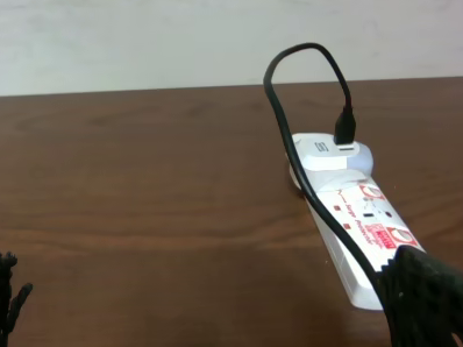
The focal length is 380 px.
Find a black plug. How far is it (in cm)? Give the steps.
Pixel: (346, 122)
Edge pixels: (343, 143), (348, 107)
Span in pixels = sqrt((348 - 343)^2 + (143 - 107)^2) = 36 px
Actual span: about 3.3 cm
Depth = focal length * actual span / span in pixels = 380 * 3.3 / 36 = 34.8 cm
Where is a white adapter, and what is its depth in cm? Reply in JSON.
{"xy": [337, 165], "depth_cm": 32.6}
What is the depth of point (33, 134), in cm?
51.1
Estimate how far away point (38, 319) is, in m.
0.272
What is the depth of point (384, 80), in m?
0.606
